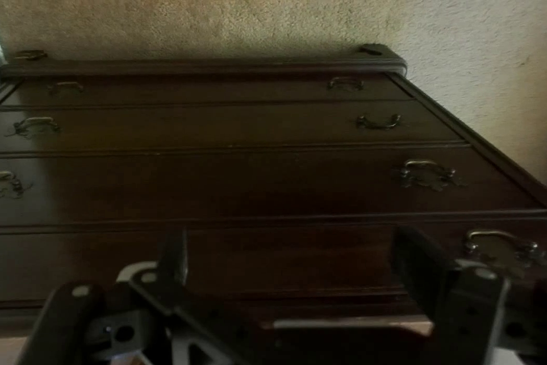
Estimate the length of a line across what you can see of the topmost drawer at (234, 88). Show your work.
Physical size ≈ 77.6 cm
Edge pixels: (12, 92), (397, 86)
Apparent size = √((397 − 12)² + (92 − 86)²) = 385 px
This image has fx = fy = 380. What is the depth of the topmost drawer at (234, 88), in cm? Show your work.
Depth = focal length × physical size / apparent size = 380 × 77.6 / 385 = 76.6 cm
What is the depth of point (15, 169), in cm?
52.6
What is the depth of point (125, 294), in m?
0.114
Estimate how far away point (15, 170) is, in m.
0.523
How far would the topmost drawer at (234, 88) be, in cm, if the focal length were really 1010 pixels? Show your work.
Depth = focal length × physical size / apparent size = 1010 × 77.6 / 385 = 203.6 cm
